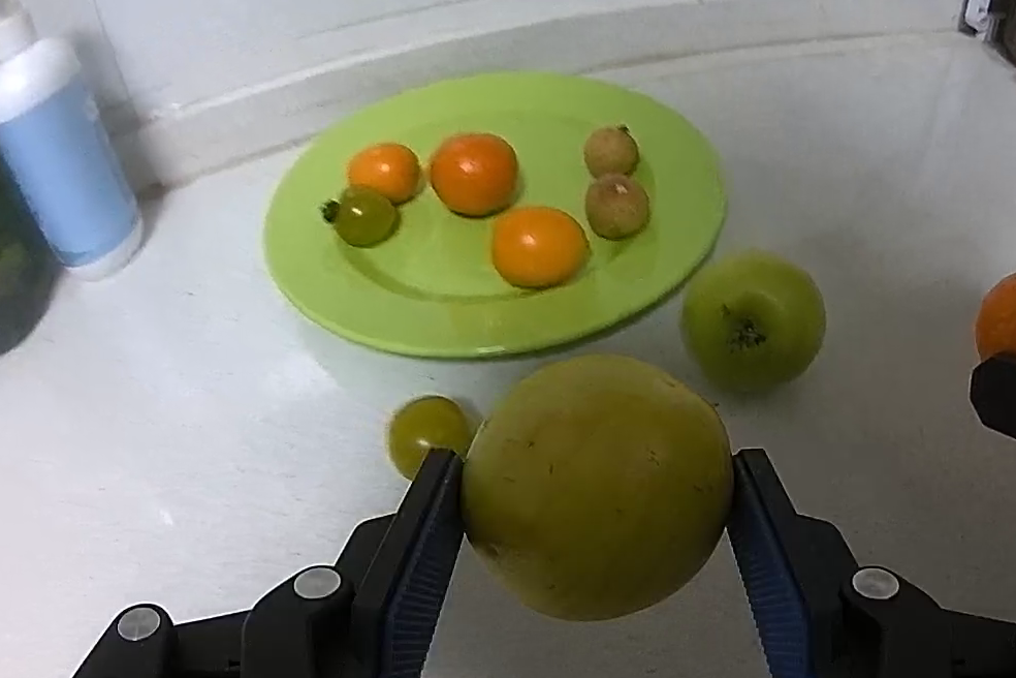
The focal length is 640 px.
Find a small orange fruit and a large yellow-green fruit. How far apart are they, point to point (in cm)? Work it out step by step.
Small orange fruit: at (473, 170), depth ≈ 27.1 cm
Large yellow-green fruit: at (599, 478), depth ≈ 9.6 cm
Gap in the image plane ≈ 10.0 cm
Depth gap = 27.1 - 9.6 = 17.5 cm
Straight-line distance = √(gap in the image plane² + depth gap²) = √(10.0² + 17.5²) = 20.2 cm
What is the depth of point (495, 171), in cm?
27.4
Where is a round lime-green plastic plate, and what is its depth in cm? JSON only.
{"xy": [426, 291], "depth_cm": 25.6}
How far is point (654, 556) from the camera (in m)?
0.097
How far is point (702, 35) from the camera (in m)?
0.429
